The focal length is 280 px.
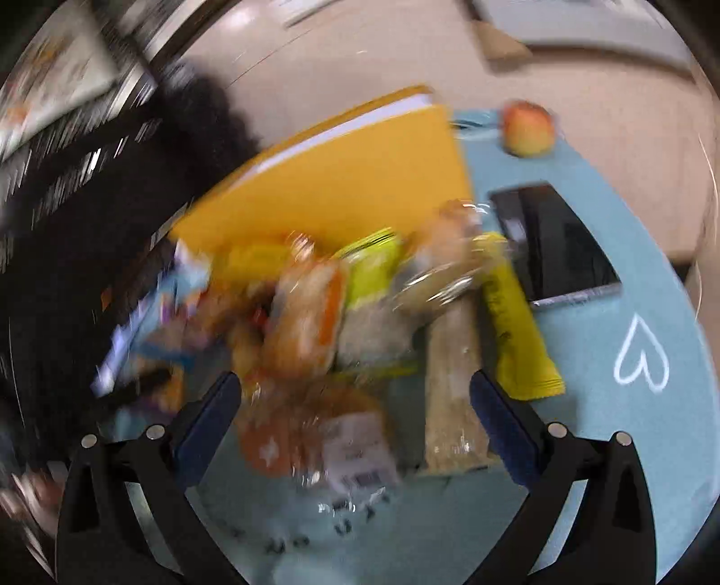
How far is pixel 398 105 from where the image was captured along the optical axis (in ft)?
1.042

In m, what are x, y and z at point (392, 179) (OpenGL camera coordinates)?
(0.025, 0.083, -0.187)

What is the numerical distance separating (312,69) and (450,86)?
293 millimetres

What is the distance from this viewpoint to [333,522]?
11.3cm

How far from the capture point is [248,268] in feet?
0.669

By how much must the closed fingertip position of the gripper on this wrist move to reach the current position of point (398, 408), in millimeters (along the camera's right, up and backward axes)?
(23, -30, -22)

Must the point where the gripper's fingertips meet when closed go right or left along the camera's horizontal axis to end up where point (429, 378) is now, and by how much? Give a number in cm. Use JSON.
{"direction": "right", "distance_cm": 3.7}

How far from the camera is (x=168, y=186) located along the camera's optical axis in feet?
1.601

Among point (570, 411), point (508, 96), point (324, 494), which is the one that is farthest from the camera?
point (508, 96)

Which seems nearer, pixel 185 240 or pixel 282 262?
pixel 282 262

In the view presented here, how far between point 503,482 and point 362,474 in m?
0.069

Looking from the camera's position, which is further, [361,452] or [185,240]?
[185,240]

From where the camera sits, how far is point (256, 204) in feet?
0.742

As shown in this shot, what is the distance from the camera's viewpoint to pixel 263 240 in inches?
10.20

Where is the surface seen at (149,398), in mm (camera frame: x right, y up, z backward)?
(-178, -88, -175)

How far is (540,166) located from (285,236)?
0.303 meters

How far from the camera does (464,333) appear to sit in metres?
0.138

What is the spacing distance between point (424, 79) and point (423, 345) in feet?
1.768

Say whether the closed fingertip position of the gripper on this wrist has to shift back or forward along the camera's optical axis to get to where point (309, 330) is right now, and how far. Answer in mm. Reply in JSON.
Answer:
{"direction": "forward", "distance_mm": 37}

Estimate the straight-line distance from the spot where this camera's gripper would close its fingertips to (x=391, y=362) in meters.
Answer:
0.037

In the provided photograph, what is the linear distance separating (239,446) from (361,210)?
0.682 ft

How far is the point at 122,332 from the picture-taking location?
346mm

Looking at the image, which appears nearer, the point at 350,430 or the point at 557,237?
the point at 350,430

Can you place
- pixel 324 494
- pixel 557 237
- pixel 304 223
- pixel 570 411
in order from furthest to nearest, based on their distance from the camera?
pixel 304 223
pixel 557 237
pixel 324 494
pixel 570 411

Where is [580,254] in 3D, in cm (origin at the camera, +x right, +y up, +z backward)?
(15.6, 2.8, -14.5)

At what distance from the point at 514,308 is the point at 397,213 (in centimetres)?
11.5

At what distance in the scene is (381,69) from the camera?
424 millimetres
